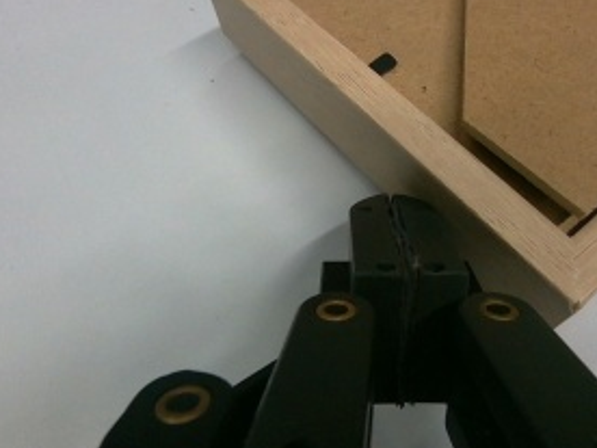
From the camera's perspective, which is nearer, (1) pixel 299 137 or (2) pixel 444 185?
(2) pixel 444 185

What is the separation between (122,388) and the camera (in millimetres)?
109

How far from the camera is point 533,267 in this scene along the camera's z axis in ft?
0.23

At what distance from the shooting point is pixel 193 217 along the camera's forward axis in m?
0.13

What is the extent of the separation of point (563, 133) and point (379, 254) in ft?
0.13

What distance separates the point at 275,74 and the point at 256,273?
55mm

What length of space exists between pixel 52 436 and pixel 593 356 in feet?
0.39

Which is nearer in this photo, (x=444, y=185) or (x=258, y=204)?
(x=444, y=185)

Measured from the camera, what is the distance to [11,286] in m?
0.12

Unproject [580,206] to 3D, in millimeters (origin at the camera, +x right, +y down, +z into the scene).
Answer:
(47, -3, 73)

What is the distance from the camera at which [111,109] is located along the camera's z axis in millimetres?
149

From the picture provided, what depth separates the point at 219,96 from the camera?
0.477 ft

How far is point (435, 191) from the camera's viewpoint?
0.08 m

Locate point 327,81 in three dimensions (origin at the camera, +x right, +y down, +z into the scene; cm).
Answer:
(0.7, -3.1, 10.2)

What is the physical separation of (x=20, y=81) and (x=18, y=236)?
0.06 m

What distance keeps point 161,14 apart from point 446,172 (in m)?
0.13

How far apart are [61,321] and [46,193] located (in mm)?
39

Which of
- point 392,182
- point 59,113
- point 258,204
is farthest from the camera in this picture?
point 59,113

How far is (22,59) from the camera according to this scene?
16.5 cm

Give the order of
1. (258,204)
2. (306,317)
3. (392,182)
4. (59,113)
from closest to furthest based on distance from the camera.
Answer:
(306,317) → (392,182) → (258,204) → (59,113)

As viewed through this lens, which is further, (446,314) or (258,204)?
(258,204)

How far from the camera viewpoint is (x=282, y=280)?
115 mm

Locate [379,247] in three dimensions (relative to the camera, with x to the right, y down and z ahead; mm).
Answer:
(13, 4, 76)
